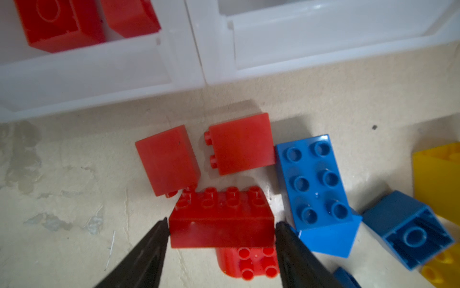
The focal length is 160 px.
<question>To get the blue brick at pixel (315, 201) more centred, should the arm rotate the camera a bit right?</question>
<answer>yes</answer>
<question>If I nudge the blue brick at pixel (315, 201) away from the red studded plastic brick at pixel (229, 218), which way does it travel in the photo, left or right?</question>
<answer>right</answer>
